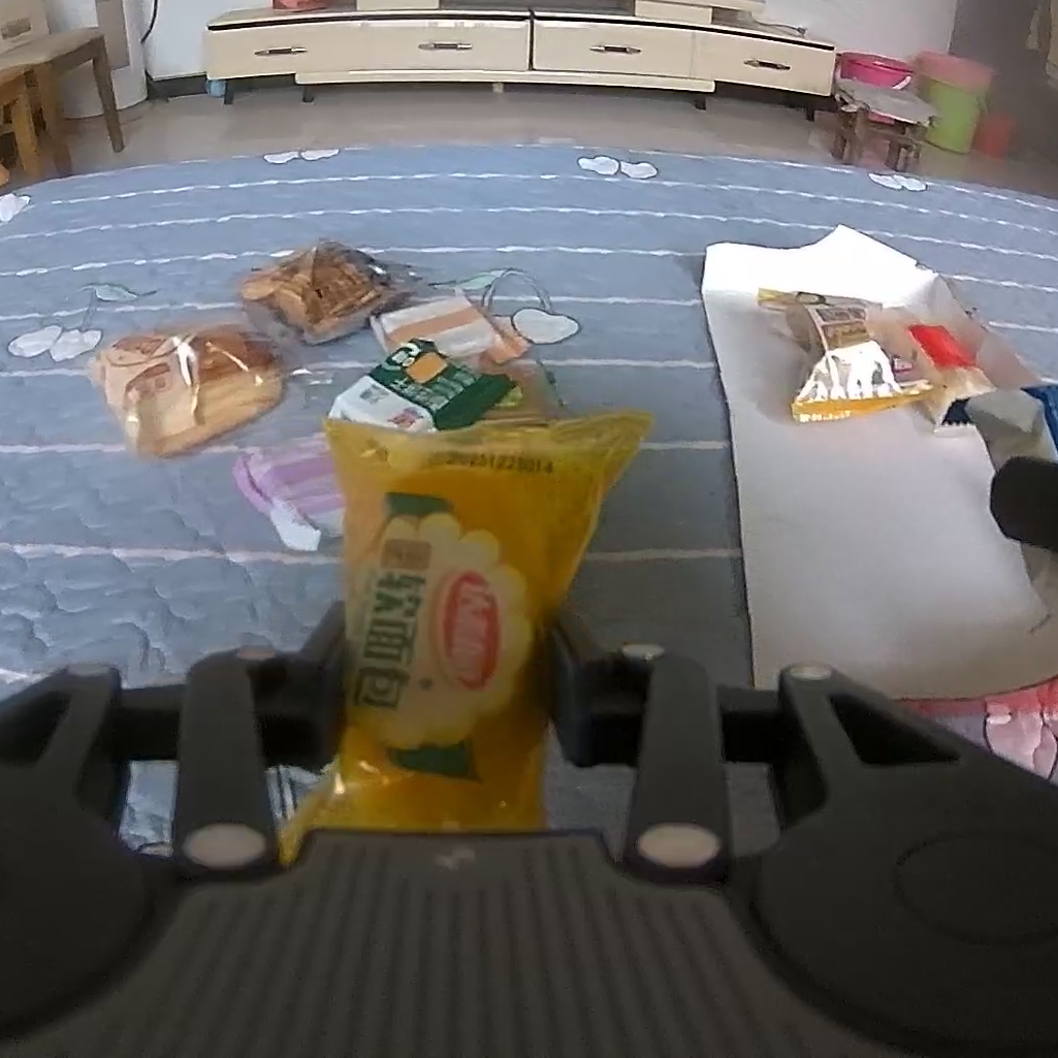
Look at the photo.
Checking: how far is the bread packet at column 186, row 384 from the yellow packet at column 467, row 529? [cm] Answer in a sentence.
The bread packet at column 186, row 384 and the yellow packet at column 467, row 529 sit about 25.1 centimetres from each other.
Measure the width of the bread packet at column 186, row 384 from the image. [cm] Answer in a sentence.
From the image, the width of the bread packet at column 186, row 384 is estimated at 5.5 centimetres.
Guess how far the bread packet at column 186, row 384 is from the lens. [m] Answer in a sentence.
From the viewpoint of this photo, the bread packet at column 186, row 384 is 0.340 metres away.
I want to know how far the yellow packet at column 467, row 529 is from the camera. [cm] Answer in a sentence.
The camera sees the yellow packet at column 467, row 529 at a depth of 12.6 centimetres.
